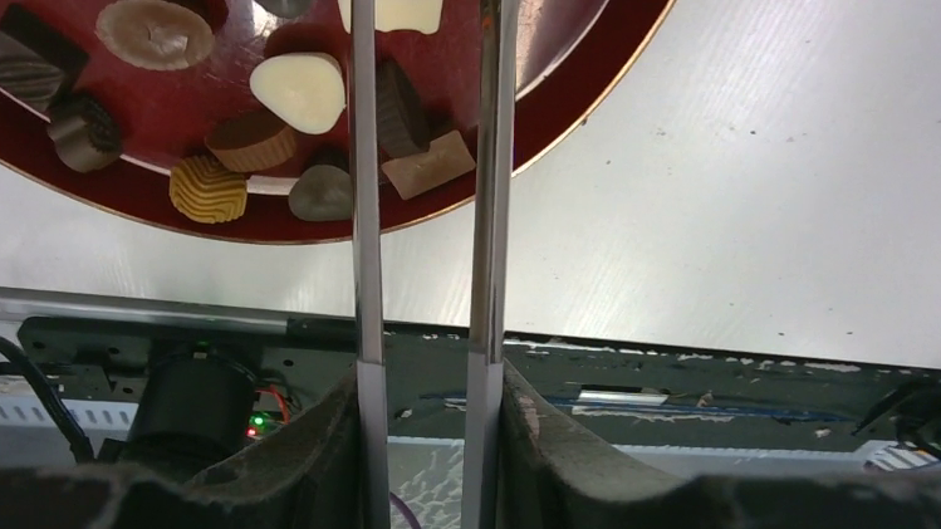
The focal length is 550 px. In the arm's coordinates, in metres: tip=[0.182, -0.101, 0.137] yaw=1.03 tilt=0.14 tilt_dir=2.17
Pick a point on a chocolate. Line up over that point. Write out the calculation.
Chocolate: pixel (33, 64)
Spot straight below the gripper: (418, 161)
Gap right in the image ≈ -0.136 m
Gap up in the image ≈ 0.046 m
Image right, in the arm's axes = (cos(yaw), sin(yaw)) = (cos(1.03), sin(1.03)) = (0.515, 0.857)
Image up, in the arm's axes = (-sin(yaw), cos(yaw)) = (-0.857, 0.515)
Move = gap right × image right + gap up × image up = -0.136 × (0.515, 0.857) + 0.046 × (-0.857, 0.515) = (-0.109, -0.093) m
Goal = tip + move = (0.182, -0.101) + (-0.109, -0.093) = (0.073, -0.194) m
Length of the move = √((-0.109)² + (-0.093)²) = 0.143 m
Lined up already (within 0.02 m)? 0.143 ≥ 0.02, so no
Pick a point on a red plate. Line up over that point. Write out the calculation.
Red plate: pixel (584, 39)
Spot straight below the gripper: (418, 161)
Gap right in the image ≈ 0.067 m
Gap up in the image ≈ 0.045 m
Image right, in the arm's axes = (cos(yaw), sin(yaw)) = (cos(1.03), sin(1.03)) = (0.515, 0.857)
Image up, in the arm's axes = (-sin(yaw), cos(yaw)) = (-0.857, 0.515)
Move = gap right × image right + gap up × image up = 0.067 × (0.515, 0.857) + 0.045 × (-0.857, 0.515) = (-0.004, 0.081) m
Goal = tip + move = (0.182, -0.101) + (-0.004, 0.081) = (0.178, -0.020) m
Length of the move = √((-0.004)² + 0.081²) = 0.081 m
Lined up already (within 0.02 m)? 0.081 ≥ 0.02, so no
